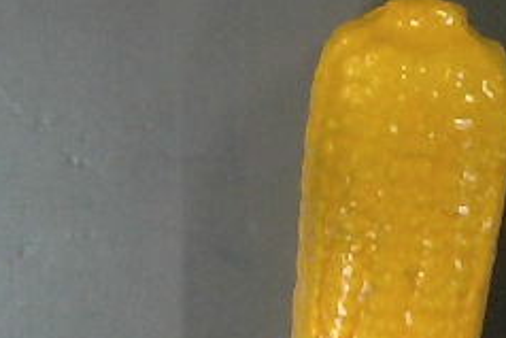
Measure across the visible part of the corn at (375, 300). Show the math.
Actual size ≈ 3.7 cm
Opposite edges: (296, 291), (482, 313)
Size in the image = √((482 - 296)² + (313 - 291)²) = 187 px
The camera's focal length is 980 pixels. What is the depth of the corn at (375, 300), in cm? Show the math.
Distance from the camera = focal length · actual size / size in the image = 980 · 3.7 / 187 = 19.4 cm
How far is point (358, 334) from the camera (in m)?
0.193
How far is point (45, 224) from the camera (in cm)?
23.0
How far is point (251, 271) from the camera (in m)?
0.231
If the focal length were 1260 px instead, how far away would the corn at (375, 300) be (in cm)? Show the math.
Distance from the camera = focal length · actual size / size in the image = 1260 · 3.7 / 187 = 24.9 cm
